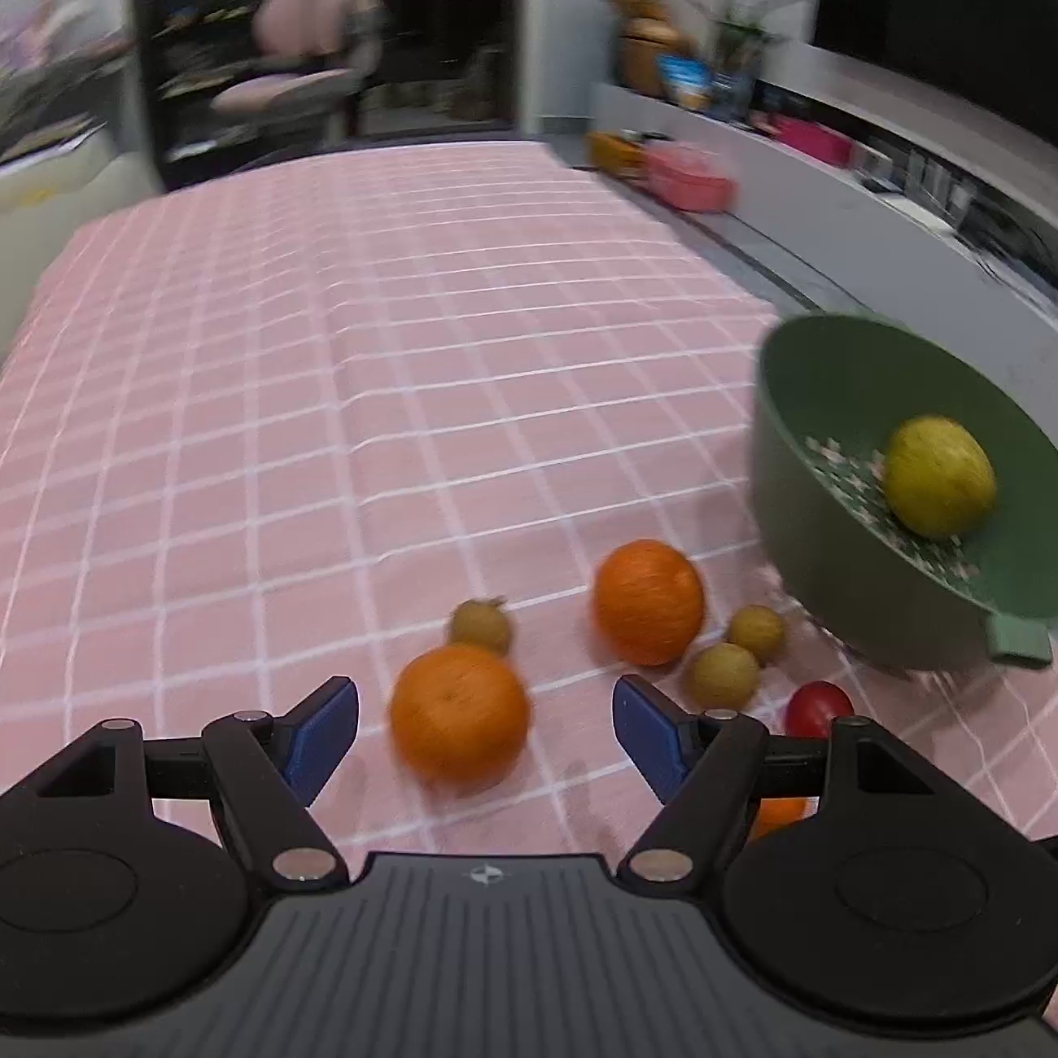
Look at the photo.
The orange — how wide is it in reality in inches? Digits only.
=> 1.8
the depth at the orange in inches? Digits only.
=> 7.3
